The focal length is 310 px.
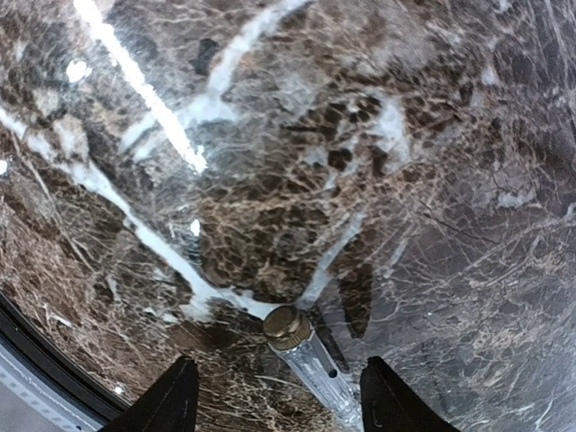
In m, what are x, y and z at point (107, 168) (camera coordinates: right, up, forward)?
(-0.047, 0.013, 0.075)

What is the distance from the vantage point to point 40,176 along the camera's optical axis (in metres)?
0.076

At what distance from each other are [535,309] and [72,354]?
0.694 feet

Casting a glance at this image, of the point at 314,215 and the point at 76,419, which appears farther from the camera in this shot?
the point at 76,419

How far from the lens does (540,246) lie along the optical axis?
0.081 m

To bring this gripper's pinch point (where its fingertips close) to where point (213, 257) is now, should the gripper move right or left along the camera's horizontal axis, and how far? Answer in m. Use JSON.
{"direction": "left", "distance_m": 0.019}

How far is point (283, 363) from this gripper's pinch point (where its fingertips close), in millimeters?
14

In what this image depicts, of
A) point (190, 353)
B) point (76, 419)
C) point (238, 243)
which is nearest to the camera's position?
point (238, 243)

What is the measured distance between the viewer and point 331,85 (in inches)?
2.54

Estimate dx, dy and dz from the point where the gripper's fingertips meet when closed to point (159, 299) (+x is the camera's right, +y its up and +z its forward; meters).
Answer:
(-0.040, 0.025, 0.001)

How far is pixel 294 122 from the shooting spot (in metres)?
0.069

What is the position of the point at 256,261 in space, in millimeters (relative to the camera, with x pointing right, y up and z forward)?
(-6, -13, 86)

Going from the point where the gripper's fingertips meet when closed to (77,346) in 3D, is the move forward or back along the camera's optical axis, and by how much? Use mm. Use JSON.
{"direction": "forward", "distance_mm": 19}

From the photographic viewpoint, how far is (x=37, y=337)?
4.52 inches

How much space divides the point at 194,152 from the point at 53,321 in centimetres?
10.7

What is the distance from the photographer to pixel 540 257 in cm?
8.3

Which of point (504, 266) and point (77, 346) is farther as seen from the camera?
point (77, 346)

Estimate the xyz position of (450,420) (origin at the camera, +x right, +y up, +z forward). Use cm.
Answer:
(10.1, -12.1, 13.6)

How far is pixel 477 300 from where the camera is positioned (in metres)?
0.092

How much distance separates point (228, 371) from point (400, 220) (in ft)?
0.283

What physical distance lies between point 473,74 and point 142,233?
99 millimetres

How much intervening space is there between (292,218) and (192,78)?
43 millimetres

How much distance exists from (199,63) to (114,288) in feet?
0.254

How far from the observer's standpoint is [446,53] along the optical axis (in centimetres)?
5.9

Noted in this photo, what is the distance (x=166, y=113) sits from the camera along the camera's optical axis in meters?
0.068

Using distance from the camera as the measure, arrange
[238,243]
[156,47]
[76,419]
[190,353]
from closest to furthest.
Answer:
[156,47] < [238,243] < [190,353] < [76,419]

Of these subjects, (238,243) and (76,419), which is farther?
(76,419)
